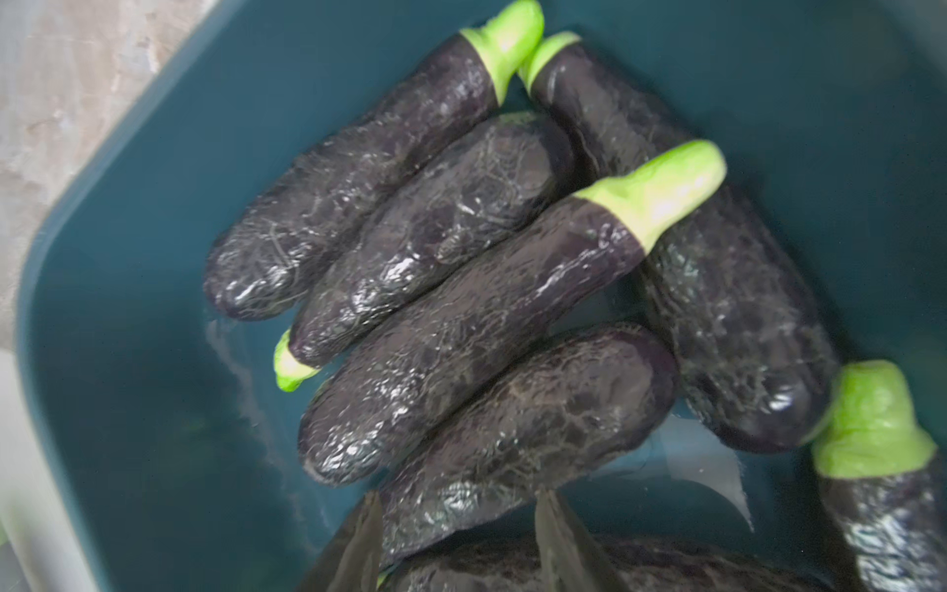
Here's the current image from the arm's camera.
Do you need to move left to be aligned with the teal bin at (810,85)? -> no
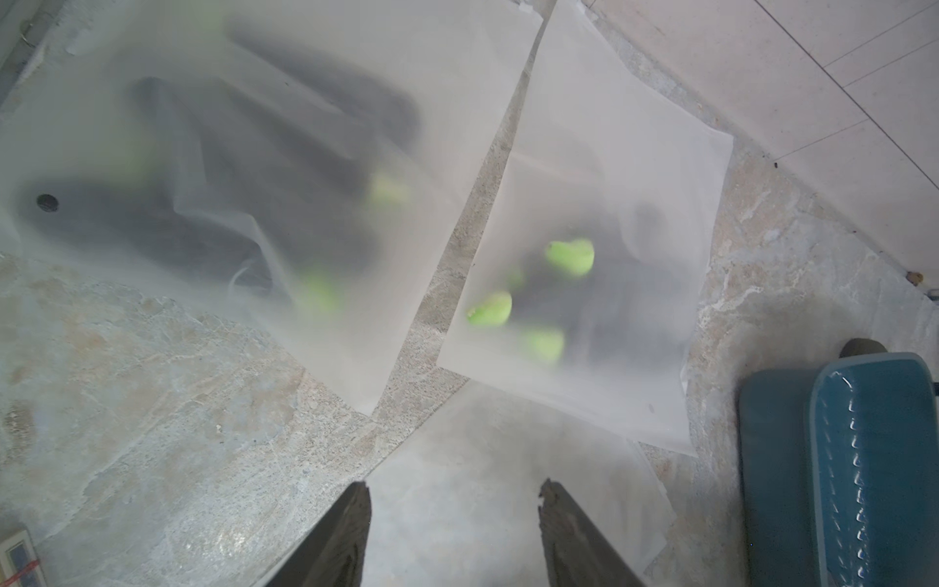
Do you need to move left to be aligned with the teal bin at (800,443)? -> no
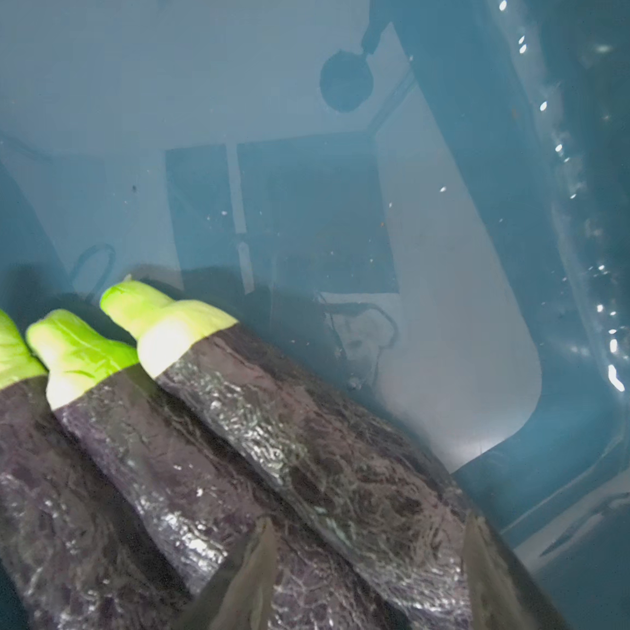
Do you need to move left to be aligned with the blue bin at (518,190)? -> no
